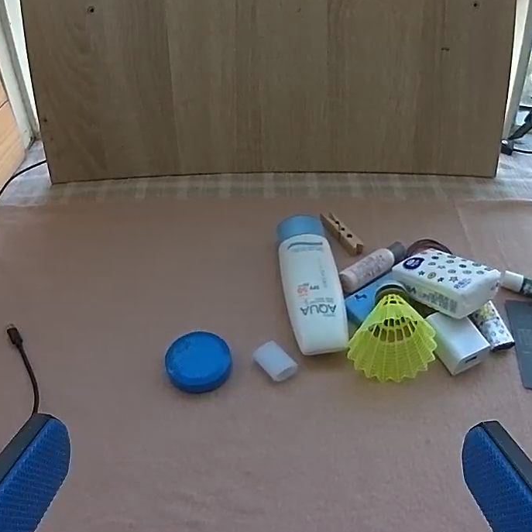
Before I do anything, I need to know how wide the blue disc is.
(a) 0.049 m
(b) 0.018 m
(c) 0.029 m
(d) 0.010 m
(a) 0.049 m
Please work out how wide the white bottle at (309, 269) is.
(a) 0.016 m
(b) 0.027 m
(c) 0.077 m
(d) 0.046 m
(d) 0.046 m
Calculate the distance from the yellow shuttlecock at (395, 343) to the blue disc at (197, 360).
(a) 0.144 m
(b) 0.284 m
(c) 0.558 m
(a) 0.144 m
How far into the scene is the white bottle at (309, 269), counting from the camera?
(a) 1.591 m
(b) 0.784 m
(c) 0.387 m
(c) 0.387 m
